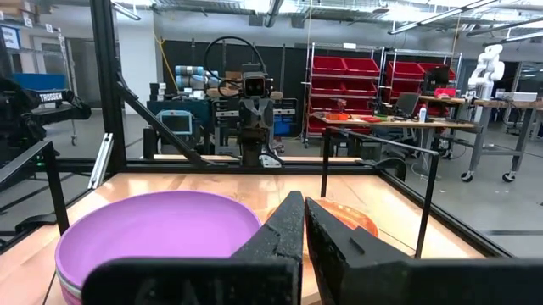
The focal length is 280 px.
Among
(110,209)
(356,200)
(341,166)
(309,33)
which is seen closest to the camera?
(110,209)

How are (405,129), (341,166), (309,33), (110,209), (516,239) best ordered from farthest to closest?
1. (309,33)
2. (405,129)
3. (516,239)
4. (341,166)
5. (110,209)

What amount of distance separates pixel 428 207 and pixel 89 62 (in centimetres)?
440.2

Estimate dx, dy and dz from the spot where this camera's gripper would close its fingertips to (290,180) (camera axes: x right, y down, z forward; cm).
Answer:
(3.6, 4.8, 59.5)

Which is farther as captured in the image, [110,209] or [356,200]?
[356,200]

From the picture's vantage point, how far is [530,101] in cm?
294.0

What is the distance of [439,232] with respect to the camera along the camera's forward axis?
1.582 ft

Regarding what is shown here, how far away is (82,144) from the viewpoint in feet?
10.22

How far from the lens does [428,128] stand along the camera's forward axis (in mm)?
3186

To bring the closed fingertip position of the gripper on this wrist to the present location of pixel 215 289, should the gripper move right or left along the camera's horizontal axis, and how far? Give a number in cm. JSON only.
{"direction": "left", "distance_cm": 1.8}

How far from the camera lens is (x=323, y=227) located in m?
0.08

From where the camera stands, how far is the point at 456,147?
3.75 m

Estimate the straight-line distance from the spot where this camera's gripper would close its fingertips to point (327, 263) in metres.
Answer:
0.04

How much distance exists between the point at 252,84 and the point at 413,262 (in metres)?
0.59

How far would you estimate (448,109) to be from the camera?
3633 millimetres

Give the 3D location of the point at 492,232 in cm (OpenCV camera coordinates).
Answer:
(163.5, 58.4, 202.6)

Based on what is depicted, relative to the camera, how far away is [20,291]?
316mm

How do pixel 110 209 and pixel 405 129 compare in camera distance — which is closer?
pixel 110 209

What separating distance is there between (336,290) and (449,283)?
1.43 inches

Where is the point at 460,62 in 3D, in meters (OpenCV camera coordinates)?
(3.032, -1.480, 4.404)

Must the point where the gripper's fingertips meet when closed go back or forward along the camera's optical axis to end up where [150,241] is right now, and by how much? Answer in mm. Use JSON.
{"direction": "forward", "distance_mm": 192}

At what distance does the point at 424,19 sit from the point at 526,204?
314.7 cm

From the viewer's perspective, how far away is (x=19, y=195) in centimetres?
226.6

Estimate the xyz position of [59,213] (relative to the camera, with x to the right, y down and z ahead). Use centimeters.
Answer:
(-24.7, 7.0, 31.7)

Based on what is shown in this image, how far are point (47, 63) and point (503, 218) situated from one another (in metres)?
5.05

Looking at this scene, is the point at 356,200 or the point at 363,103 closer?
the point at 356,200

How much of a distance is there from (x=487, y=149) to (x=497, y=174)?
37.5 cm
